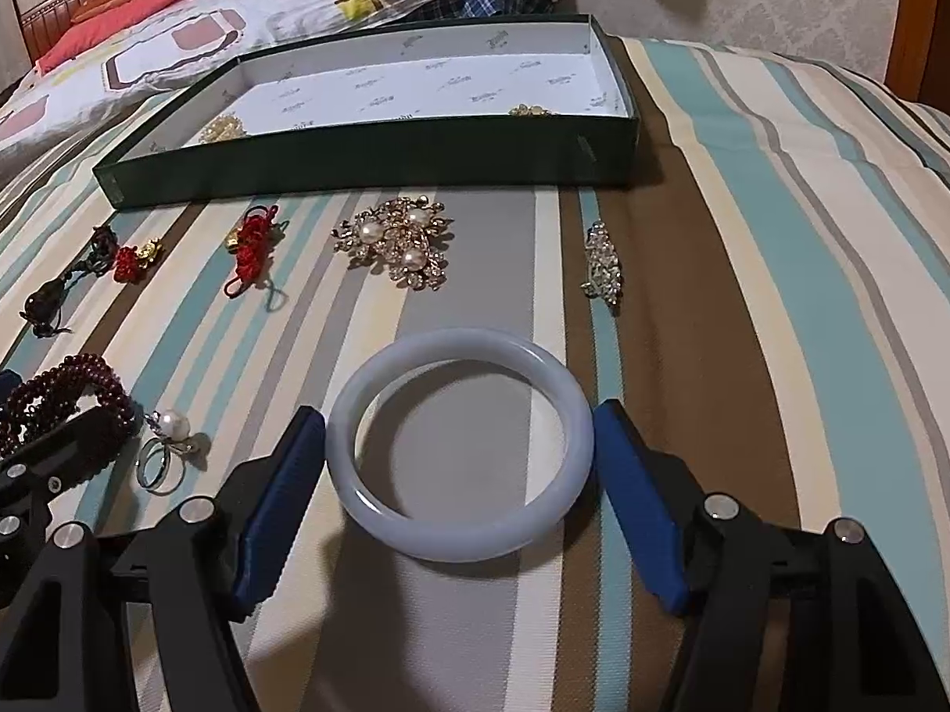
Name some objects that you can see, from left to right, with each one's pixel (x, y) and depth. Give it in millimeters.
1. silver pearl ring: [172, 438], 126 mm
2. red cord bracelet: [249, 243], 197 mm
3. silver rhinestone brooch: [401, 233], 188 mm
4. green rectangular box: [536, 100], 284 mm
5. silver rhinestone brooch: [604, 281], 163 mm

